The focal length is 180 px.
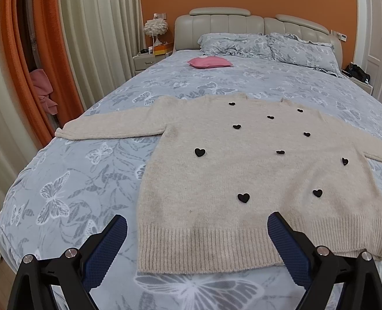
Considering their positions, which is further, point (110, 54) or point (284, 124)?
point (110, 54)

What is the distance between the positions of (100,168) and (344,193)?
49.7 centimetres

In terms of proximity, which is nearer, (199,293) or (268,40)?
(199,293)

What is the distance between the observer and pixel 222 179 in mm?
298

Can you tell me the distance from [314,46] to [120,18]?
6.279 feet

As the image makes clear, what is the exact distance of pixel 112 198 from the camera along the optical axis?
11.33 inches

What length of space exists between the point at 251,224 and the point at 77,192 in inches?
12.68

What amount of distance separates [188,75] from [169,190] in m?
0.710

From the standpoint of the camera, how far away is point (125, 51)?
1622mm

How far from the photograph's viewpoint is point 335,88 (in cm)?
76.4

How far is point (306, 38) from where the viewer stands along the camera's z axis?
1240mm

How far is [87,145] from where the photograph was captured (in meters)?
0.421

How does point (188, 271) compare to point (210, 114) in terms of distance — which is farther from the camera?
point (210, 114)

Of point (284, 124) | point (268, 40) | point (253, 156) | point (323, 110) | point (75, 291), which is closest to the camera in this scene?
point (75, 291)

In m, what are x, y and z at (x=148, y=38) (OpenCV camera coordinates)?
(-0.542, -1.491, 1.888)

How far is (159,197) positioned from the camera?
0.929ft

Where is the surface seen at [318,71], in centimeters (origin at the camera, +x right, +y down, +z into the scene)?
(102.6, -70.0, 107.2)

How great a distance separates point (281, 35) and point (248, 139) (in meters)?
1.506

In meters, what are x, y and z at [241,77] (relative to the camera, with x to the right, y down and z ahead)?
(0.241, -0.377, 0.786)

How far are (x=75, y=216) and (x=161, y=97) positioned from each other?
1.461 ft

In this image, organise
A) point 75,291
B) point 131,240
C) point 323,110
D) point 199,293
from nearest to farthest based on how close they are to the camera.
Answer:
point 75,291 → point 199,293 → point 131,240 → point 323,110

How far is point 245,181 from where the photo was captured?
0.289m

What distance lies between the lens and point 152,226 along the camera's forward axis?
242 millimetres
